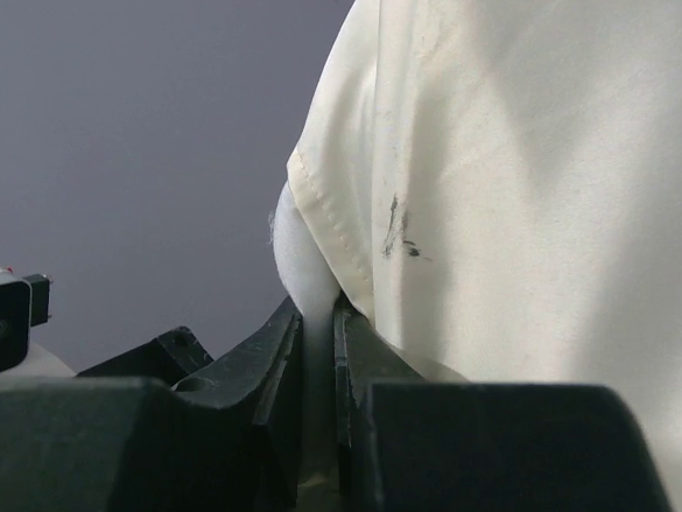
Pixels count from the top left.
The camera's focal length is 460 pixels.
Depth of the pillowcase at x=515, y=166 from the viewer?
14.2 cm
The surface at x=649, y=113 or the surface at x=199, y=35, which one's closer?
the surface at x=649, y=113
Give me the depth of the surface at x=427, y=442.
3.1 cm
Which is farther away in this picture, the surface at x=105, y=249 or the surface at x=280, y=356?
the surface at x=105, y=249
